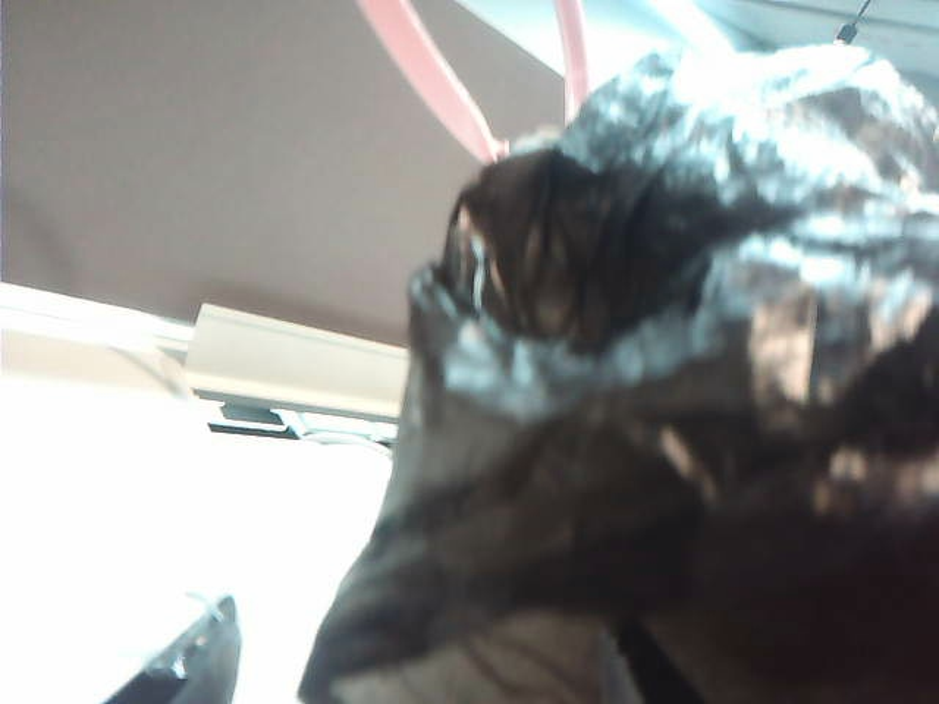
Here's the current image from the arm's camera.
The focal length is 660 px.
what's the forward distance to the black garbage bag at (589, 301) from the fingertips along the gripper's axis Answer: around 0.022 metres
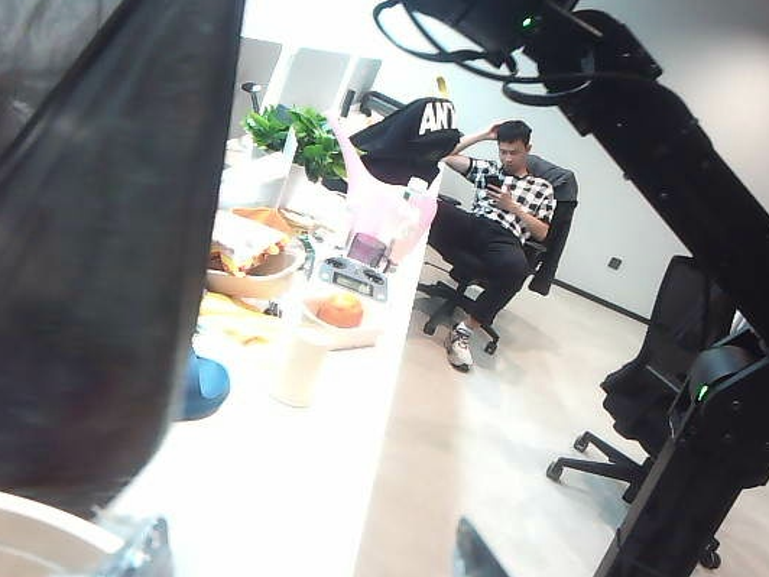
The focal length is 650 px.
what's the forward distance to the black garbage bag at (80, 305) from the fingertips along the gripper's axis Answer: around 0.252 metres
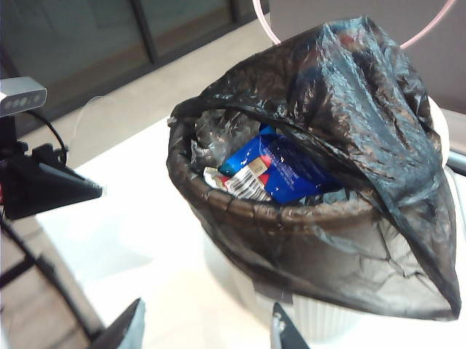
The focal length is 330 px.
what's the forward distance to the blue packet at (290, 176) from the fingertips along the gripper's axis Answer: around 0.175 metres
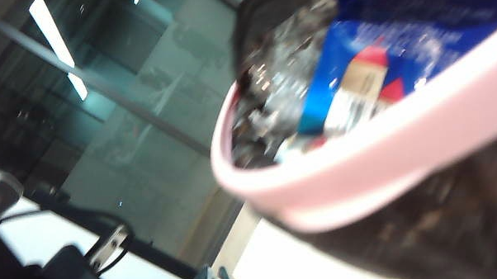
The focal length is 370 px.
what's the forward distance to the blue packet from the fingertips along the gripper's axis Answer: around 0.070 metres
